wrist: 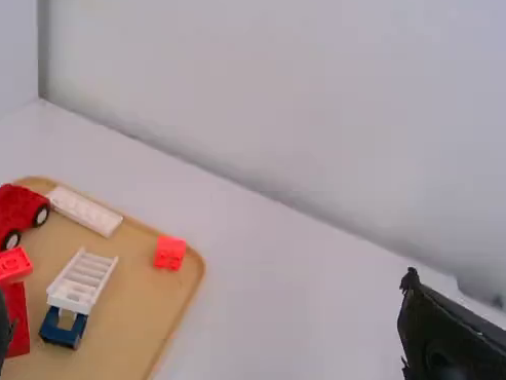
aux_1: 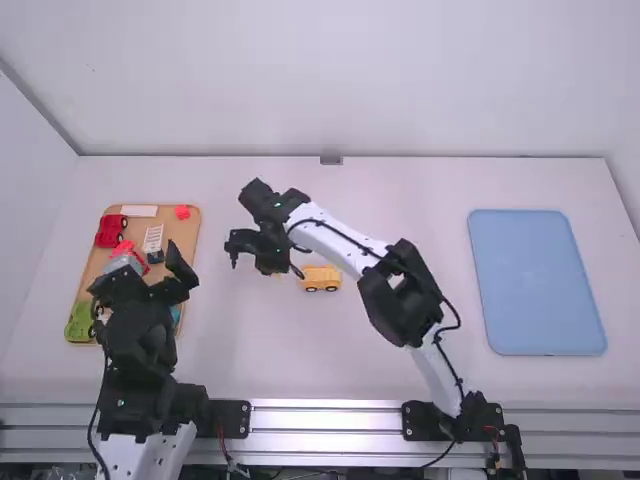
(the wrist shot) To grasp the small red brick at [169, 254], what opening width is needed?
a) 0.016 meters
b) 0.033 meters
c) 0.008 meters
b)
